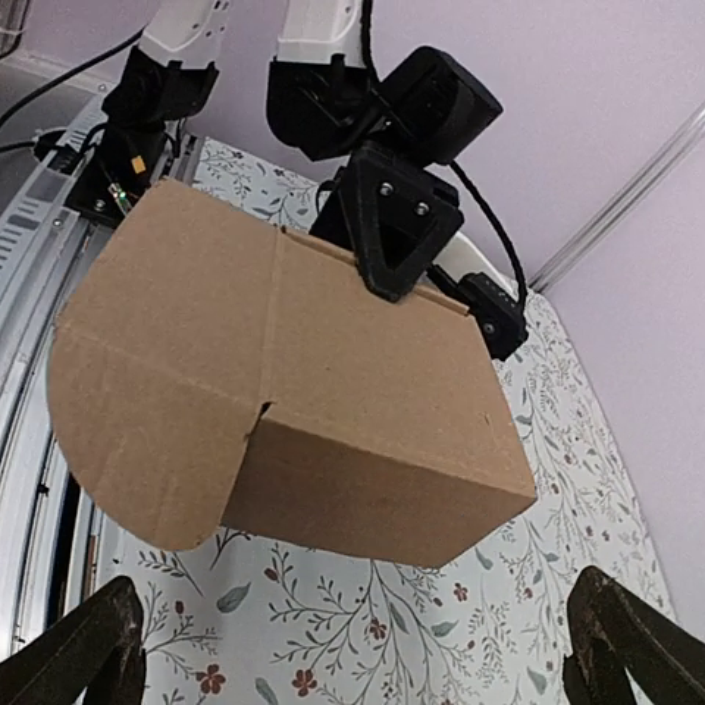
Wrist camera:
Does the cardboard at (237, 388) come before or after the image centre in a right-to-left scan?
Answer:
after
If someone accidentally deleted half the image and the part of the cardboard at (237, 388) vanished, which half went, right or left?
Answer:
left
